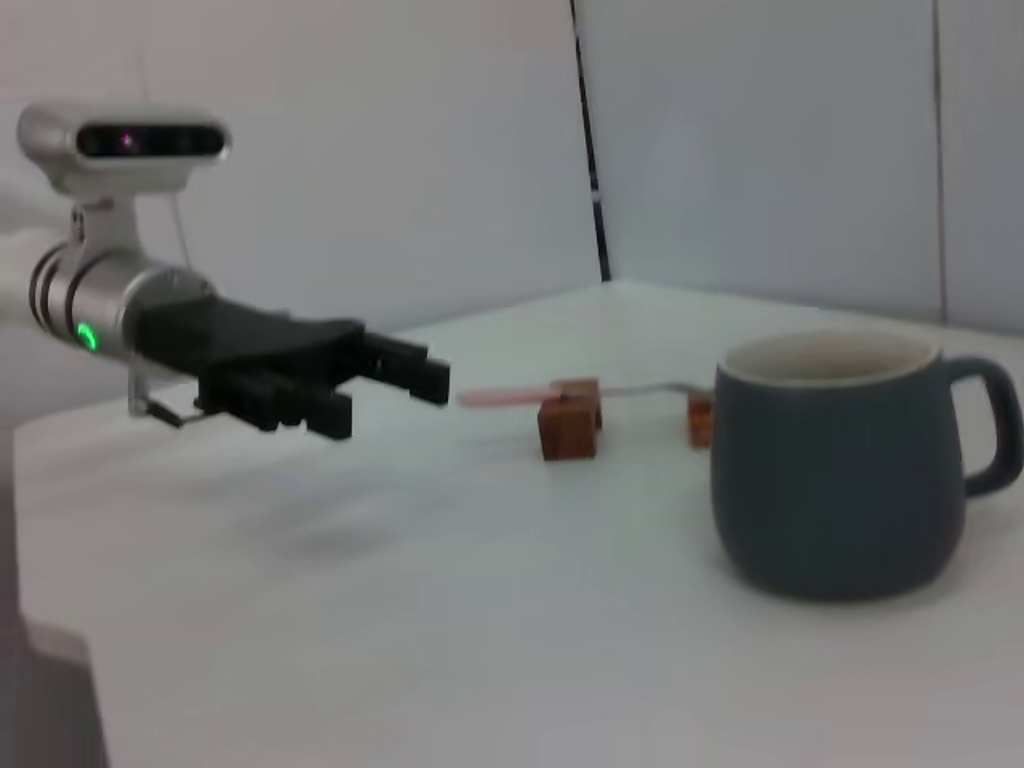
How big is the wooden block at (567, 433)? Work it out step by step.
True size ≈ 3.4 cm
Opposite edges: (567, 399), (567, 460)
Size in pixels = 460 − 399 = 61 px
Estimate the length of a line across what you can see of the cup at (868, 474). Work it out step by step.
True size ≈ 10.6 cm
Opposite edges: (868, 332), (868, 597)
Size in pixels = 597 − 332 = 265 px
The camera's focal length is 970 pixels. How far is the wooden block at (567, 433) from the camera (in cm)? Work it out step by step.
Depth = focal length × true size / size in pixels = 970 × 3.4 / 61 = 54.1 cm
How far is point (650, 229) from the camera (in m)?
0.950
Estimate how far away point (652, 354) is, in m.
0.731
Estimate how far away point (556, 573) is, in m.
0.408
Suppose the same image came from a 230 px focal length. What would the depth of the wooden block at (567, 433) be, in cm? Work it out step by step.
Depth = focal length × true size / size in pixels = 230 × 3.4 / 61 = 12.8 cm
